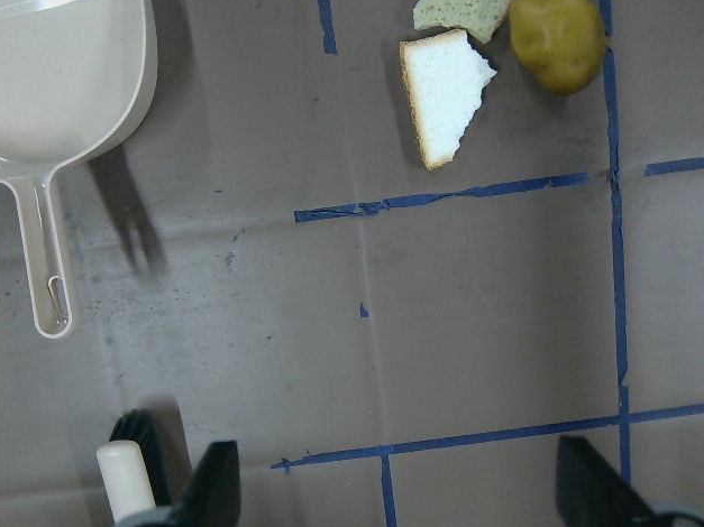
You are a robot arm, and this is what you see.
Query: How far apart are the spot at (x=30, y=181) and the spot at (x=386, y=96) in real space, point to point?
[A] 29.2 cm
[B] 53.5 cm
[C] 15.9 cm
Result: [A] 29.2 cm
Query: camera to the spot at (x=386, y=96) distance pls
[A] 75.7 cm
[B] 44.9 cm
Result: [B] 44.9 cm
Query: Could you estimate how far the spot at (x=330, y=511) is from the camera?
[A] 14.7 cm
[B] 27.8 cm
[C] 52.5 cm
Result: [C] 52.5 cm
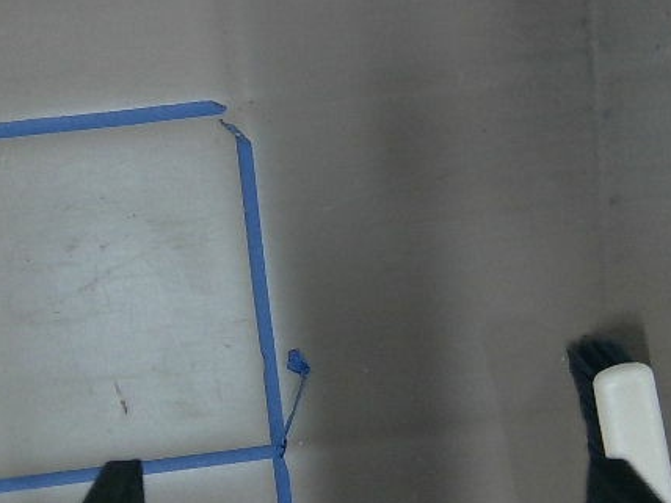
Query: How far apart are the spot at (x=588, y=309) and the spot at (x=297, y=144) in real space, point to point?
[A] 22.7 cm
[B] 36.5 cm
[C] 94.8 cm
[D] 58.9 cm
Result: [A] 22.7 cm
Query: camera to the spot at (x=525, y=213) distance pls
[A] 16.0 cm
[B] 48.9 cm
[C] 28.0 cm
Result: [B] 48.9 cm
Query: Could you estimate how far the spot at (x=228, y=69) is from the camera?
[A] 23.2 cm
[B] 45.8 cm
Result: [B] 45.8 cm
